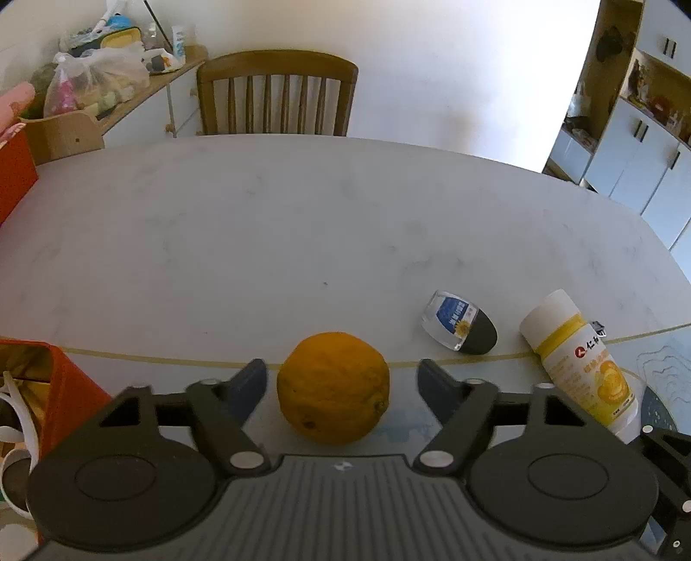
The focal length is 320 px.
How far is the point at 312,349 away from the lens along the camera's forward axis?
136 millimetres

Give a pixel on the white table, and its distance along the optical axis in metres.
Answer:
(258,241), 0.246 metres

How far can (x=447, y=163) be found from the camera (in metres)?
0.37

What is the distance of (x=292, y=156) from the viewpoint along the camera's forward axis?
1.099 feet

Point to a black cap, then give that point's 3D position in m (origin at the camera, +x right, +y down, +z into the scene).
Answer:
(480, 335), at (0.089, 0.031, 0.194)

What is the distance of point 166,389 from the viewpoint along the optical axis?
0.16 m

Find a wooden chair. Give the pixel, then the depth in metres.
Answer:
[277, 63], 0.727 metres

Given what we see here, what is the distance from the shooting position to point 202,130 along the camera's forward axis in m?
0.81

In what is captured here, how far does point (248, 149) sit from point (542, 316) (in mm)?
338

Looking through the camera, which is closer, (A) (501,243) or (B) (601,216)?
(A) (501,243)

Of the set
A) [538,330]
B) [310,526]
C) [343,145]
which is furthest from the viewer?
[343,145]

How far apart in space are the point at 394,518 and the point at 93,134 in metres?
0.54

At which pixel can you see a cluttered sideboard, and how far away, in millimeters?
(129,91), 410 millimeters

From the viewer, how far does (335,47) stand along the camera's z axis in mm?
756

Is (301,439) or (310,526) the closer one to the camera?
(310,526)

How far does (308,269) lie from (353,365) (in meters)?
0.12

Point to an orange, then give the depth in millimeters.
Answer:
(333,388), 126 millimeters

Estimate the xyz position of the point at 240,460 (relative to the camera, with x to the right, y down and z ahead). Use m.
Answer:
(-0.021, 0.036, 0.058)

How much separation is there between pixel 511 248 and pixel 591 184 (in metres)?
2.50

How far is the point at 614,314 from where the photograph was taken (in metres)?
0.24

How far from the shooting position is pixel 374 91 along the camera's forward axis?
0.88 m

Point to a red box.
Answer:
[65,388]

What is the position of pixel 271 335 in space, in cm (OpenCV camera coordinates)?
(-4.4, 2.9, 19.4)
